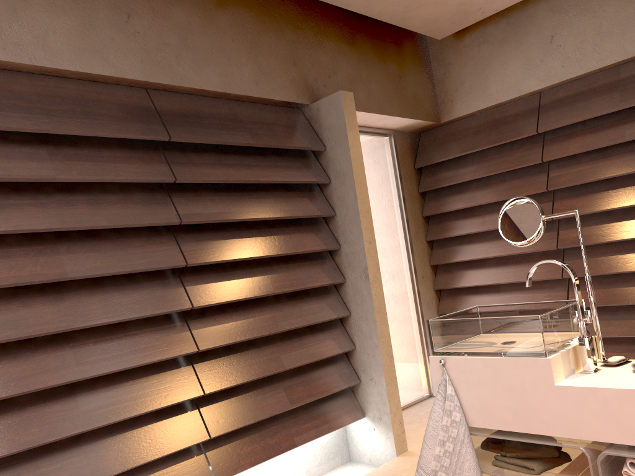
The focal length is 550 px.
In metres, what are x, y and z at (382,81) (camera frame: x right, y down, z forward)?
(0.44, -1.06, 3.72)

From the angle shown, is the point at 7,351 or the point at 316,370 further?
the point at 316,370

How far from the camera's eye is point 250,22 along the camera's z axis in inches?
117

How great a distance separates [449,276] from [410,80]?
4.83 ft

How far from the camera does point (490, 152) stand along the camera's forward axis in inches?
153

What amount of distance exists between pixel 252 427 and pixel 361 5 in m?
2.36

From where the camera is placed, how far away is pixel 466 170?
3980 mm

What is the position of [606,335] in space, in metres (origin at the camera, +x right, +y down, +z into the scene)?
(1.75, 0.59, 3.33)

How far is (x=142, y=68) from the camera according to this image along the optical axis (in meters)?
2.49

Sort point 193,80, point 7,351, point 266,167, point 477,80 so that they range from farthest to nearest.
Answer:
point 477,80
point 266,167
point 193,80
point 7,351

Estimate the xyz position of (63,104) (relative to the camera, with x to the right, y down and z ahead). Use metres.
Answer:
(-1.03, -0.54, 2.22)

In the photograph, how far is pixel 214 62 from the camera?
2778mm

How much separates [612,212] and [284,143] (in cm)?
204

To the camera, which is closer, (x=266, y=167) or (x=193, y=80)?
(x=193, y=80)

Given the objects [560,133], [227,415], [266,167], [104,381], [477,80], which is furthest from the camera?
[477,80]

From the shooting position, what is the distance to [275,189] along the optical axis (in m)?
2.95

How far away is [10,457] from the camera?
1.93m

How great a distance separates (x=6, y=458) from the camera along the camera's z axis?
192 centimetres

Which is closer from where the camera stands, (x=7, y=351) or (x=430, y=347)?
(x=7, y=351)

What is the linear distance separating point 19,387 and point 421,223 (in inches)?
119

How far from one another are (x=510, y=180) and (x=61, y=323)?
9.66 feet

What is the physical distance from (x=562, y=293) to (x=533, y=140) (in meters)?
1.02

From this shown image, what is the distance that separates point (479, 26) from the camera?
3.88 meters
